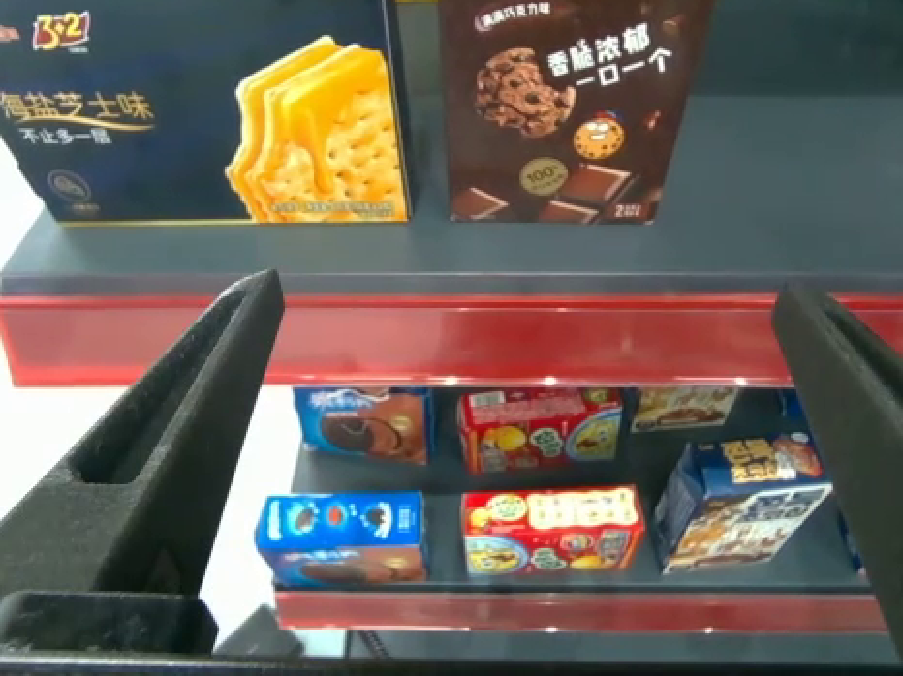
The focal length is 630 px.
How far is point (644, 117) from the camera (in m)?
0.250
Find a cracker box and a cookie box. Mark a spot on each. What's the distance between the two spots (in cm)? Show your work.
Cracker box: pixel (543, 529), depth ~ 53.5 cm
Cookie box: pixel (336, 539), depth ~ 53.3 cm
Offset across the image ~ 17.6 cm
Depth offset = 53.5 - 53.3 = 0.2 cm
Straight-line distance = sqrt(offset across the image**2 + depth offset**2) = sqrt(17.6**2 + 0.2**2) = 17.6 cm
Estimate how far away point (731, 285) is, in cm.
26.6
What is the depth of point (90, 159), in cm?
27.0
